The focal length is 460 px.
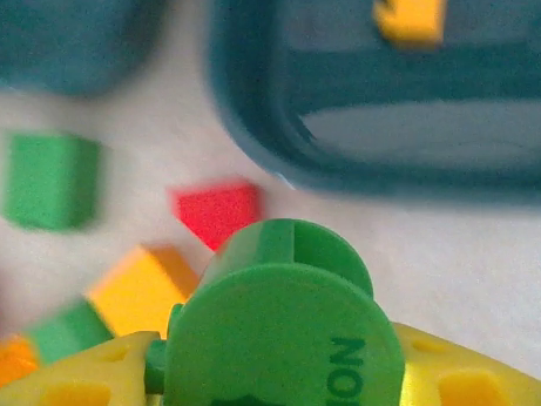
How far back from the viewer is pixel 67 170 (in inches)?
7.61

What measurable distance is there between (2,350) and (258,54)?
0.561 feet

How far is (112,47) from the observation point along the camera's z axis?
193 mm

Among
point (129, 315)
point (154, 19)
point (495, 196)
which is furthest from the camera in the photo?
point (154, 19)

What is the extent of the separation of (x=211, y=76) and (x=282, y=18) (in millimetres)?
69

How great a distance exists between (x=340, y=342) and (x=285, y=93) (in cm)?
15.8

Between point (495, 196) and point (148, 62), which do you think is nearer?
point (495, 196)

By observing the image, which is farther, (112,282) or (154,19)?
(154,19)

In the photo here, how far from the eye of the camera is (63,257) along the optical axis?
0.225 m

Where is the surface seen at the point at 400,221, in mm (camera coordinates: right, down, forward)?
(56, 8, 202)

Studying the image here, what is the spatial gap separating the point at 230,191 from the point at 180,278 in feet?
0.146

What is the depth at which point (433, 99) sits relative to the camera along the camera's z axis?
0.198m

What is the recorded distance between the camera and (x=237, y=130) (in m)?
0.149

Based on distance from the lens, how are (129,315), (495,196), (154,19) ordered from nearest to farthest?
(495,196)
(129,315)
(154,19)

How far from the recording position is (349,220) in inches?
8.07

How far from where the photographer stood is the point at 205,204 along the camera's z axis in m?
0.182

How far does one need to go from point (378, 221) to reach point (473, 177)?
1.68 inches

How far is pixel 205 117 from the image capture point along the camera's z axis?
8.53 inches

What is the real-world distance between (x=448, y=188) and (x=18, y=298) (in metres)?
0.206

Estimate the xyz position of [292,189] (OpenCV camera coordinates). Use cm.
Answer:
(1.0, -0.6, 20.9)

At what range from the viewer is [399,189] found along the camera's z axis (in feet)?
0.456

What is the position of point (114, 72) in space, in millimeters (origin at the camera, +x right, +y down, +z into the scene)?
(-73, -61, 210)
